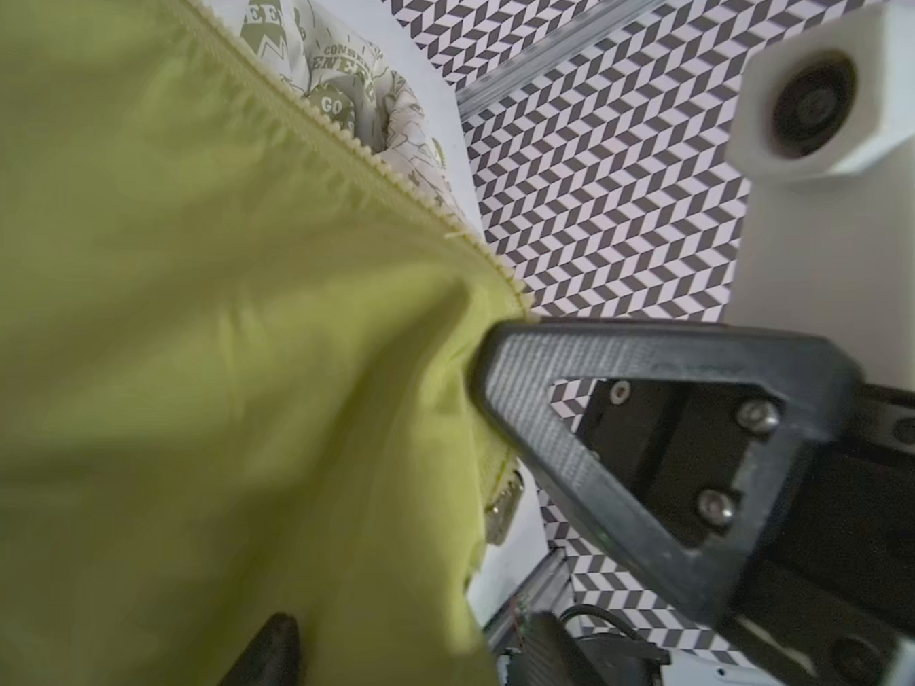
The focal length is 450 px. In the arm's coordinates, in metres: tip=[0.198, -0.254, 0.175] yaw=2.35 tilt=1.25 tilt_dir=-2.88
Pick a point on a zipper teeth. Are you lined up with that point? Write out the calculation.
Zipper teeth: at (306, 106)
Going straight down, the gripper lands at: (396, 636)
Gap right in the picture: about -0.052 m
Gap up in the picture: about 0.085 m
Picture right, in the arm's axes = (cos(yaw), sin(yaw)) = (cos(2.35), sin(2.35)) = (-0.703, 0.711)
Picture up, in the arm's axes = (-sin(yaw), cos(yaw)) = (-0.711, -0.703)
Move = gap right * picture right + gap up * picture up = -0.052 * (-0.703, 0.711) + 0.085 * (-0.711, -0.703) = (-0.024, -0.097) m
Goal = tip + move = (0.198, -0.254) + (-0.024, -0.097) = (0.174, -0.351) m
Length of the move = sqrt((-0.024)^2 + (-0.097)^2) = 0.100 m
Lined up (within 0.02 m)? 0.100 >= 0.02, so no
